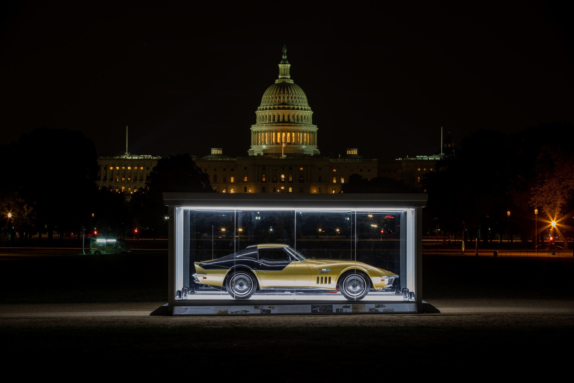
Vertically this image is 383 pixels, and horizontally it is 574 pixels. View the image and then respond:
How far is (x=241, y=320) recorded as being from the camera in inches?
696

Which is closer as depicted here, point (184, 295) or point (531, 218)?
point (184, 295)

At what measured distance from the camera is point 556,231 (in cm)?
7450

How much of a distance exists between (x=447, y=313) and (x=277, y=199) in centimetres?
509

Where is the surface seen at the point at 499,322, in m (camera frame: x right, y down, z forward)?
(4.79, 2.96, 17.34)

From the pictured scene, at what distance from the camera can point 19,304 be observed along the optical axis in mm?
21766

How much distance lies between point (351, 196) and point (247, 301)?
3674mm

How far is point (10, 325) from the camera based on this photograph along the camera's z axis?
672 inches

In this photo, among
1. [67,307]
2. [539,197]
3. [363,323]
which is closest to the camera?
[363,323]

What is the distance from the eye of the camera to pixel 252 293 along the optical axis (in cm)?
1936

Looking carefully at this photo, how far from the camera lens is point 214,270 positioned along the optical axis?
1942 cm

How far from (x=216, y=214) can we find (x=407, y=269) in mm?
5066

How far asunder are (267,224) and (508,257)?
3671 centimetres

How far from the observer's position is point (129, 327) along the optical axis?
16.5 metres

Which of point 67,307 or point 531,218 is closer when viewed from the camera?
point 67,307

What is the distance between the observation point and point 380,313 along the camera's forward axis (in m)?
18.8

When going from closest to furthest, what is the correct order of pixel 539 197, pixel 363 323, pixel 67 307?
pixel 363 323, pixel 67 307, pixel 539 197

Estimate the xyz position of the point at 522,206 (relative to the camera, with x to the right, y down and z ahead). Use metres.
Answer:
(19.86, 1.23, 64.75)

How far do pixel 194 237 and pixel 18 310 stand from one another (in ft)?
17.3

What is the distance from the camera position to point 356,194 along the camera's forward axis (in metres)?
19.2

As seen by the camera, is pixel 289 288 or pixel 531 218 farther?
pixel 531 218

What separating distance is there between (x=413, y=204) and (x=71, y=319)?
873 centimetres

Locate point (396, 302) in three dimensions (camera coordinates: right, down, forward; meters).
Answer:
(2.77, 2.80, 19.39)
